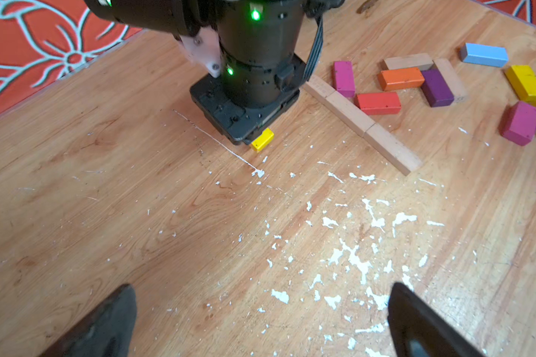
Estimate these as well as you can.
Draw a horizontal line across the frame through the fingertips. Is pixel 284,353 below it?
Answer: Yes
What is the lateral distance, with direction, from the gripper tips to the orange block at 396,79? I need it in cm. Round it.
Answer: right: 21
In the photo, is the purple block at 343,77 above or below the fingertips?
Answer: Above
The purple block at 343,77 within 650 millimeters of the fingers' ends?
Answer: Yes
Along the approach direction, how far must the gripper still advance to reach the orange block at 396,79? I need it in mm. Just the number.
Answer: 343
